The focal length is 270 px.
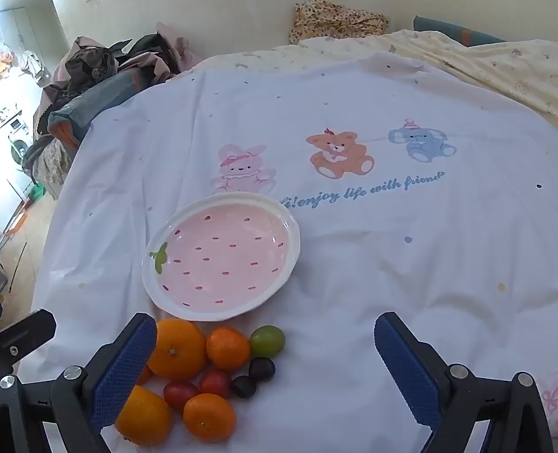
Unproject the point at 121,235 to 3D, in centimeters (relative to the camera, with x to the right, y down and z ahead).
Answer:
(-23.7, 1.2, 36.2)

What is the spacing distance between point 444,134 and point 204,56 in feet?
4.617

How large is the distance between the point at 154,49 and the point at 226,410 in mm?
1407

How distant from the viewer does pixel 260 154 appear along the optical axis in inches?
18.68

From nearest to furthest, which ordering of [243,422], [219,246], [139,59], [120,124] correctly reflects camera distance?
[243,422] → [219,246] → [120,124] → [139,59]

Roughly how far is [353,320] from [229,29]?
1623 mm

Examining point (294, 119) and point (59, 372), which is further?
point (294, 119)

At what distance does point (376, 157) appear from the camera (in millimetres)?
415

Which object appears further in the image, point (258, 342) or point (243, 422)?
point (258, 342)

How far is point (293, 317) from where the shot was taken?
0.262 meters

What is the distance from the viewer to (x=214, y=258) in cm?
33.8

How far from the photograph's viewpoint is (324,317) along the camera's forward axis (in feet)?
0.836

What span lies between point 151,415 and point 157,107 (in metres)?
0.736

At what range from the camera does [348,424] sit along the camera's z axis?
167 millimetres

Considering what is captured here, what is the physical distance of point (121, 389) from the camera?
2.67 inches

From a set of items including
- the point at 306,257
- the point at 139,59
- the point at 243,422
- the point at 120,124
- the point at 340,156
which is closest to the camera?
the point at 243,422

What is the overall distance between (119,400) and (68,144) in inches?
24.25

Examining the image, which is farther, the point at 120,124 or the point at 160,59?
the point at 160,59

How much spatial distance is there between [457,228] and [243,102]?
1.838ft

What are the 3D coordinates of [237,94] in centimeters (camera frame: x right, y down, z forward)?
(-11.0, -36.1, 67.3)

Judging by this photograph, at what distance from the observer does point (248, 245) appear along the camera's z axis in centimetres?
34.7

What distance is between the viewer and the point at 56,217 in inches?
15.62

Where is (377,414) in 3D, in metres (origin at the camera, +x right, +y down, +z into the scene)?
(0.081, 0.148, 0.168)
